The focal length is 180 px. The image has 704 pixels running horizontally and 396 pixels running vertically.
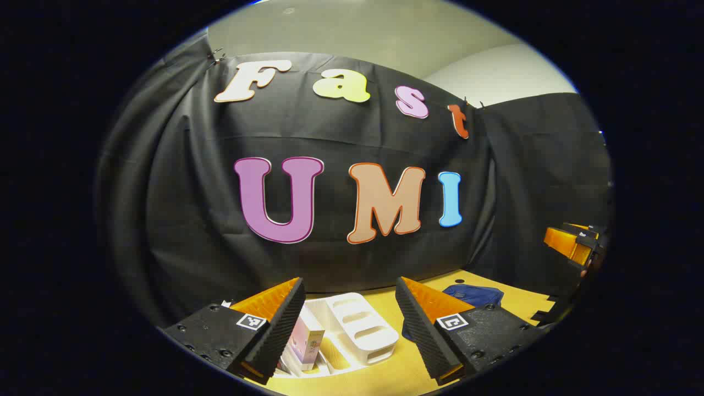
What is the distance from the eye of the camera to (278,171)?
516 millimetres

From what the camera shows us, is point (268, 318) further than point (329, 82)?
No

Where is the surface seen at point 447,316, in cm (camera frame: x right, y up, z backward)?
(5.3, -7.3, -6.7)

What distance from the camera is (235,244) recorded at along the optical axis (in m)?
0.516

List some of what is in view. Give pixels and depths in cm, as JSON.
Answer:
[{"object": "white bookshelf", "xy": [357, 330], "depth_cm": 29.9}]

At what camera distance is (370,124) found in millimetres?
590

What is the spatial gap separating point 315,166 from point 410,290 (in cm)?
41.3

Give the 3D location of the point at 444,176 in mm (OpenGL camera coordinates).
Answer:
(421, 127, -720)

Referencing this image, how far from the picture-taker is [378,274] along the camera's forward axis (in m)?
0.680

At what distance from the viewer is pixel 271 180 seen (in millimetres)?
515

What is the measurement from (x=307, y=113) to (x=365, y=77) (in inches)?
14.17

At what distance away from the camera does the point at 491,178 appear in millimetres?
826

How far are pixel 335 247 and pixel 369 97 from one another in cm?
67.6

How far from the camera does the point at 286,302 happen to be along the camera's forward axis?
0.312 feet

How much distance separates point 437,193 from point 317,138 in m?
0.558

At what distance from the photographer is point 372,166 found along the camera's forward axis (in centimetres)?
57.0

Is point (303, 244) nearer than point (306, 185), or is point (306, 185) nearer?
point (306, 185)

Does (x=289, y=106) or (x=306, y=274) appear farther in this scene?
(x=306, y=274)
